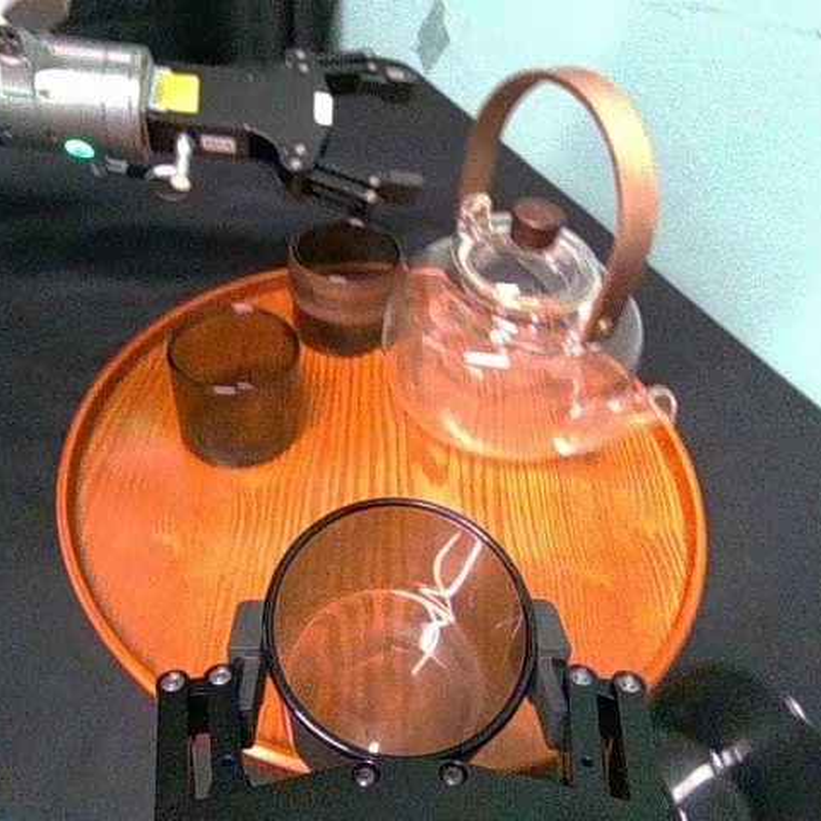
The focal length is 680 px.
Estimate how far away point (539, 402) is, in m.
0.34
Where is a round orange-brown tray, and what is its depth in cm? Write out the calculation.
Pixel: (171, 537)
Edges: (58, 484), (692, 473)
Size in pixels = √((692 − 58)² + (484 − 473)²) = 634 px
Actual size ≈ 32.7 cm
Distance from the camera = focal length × actual size ÷ size in pixels = 680 × 32.7 ÷ 634 = 35.1 cm
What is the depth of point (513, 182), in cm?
62.4
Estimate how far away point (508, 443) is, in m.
0.35
